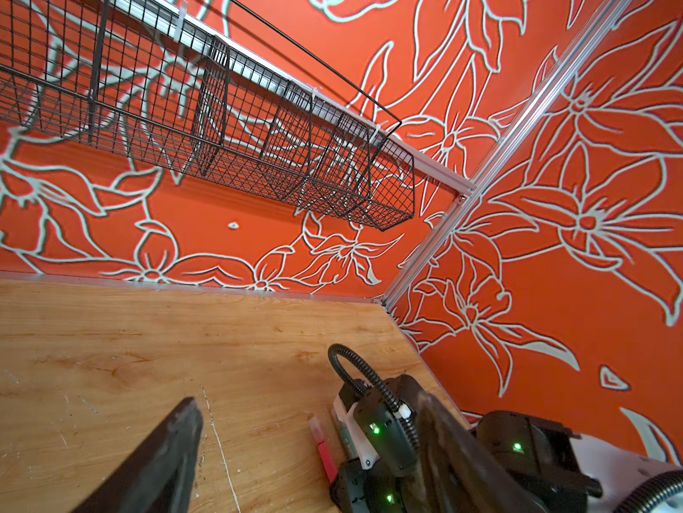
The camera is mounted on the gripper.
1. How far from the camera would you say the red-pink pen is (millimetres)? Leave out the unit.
418
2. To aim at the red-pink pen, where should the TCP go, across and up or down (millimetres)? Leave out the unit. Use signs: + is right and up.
40, -366
